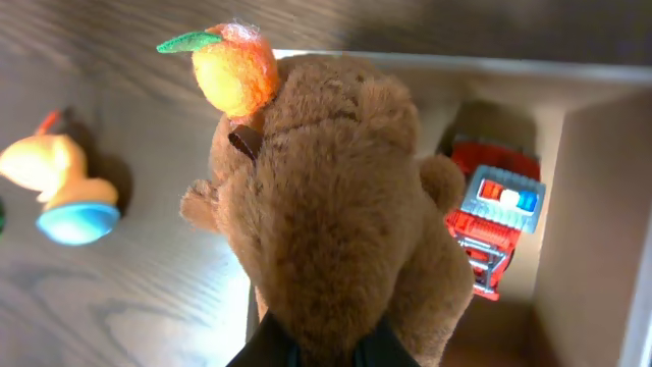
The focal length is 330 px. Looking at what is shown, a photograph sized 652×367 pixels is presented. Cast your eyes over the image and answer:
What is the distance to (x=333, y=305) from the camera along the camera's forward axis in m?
0.068

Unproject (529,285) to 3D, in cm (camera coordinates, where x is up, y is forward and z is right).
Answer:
(-7.7, 24.3, 15.3)

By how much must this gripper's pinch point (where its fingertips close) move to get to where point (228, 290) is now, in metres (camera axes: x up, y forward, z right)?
(-0.060, 0.196, -0.083)

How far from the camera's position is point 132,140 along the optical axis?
0.294m

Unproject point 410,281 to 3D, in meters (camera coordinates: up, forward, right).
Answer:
(-0.027, 0.090, 0.024)

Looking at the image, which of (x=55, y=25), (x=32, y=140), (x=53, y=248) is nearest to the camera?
(x=32, y=140)

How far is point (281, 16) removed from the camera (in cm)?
25.9

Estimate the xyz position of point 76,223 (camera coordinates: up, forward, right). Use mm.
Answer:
(-33, 261, -196)

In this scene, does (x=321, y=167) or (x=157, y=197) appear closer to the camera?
(x=321, y=167)

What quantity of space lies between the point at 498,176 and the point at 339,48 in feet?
0.491

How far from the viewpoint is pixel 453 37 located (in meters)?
0.237

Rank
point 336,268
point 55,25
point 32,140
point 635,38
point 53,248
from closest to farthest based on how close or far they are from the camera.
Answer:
point 336,268
point 635,38
point 32,140
point 55,25
point 53,248

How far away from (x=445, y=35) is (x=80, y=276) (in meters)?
0.389

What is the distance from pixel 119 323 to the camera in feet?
1.035

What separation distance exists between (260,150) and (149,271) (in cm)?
28.0

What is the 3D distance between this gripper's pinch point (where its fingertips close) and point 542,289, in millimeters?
205

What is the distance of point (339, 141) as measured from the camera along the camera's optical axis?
7.9 cm

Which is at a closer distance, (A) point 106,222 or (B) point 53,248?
(A) point 106,222

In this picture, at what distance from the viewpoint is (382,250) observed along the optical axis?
0.075m

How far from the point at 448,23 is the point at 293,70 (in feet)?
0.642

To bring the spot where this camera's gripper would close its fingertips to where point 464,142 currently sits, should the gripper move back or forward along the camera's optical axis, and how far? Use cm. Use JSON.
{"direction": "forward", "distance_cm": 12.1}

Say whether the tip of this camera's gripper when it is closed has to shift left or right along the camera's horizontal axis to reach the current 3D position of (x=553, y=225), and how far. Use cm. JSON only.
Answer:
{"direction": "right", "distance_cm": 15.6}

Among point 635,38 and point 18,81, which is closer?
point 635,38

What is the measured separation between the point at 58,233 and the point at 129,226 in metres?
0.053

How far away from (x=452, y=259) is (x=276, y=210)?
5.4 centimetres

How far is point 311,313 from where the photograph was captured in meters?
0.068

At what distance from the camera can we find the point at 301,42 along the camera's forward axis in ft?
0.846
